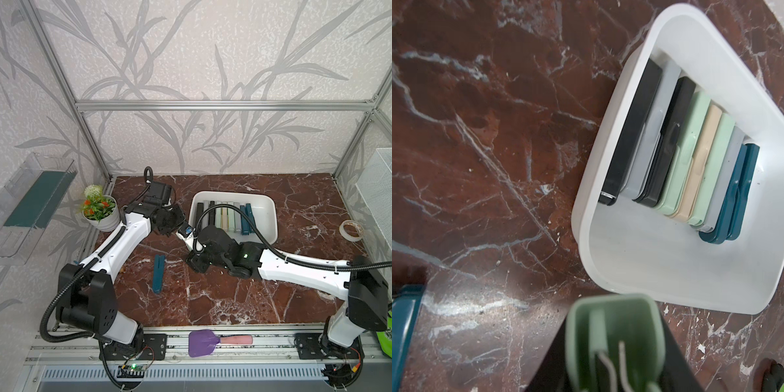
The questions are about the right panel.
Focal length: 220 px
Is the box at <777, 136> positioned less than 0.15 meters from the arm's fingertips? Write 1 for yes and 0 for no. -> 0
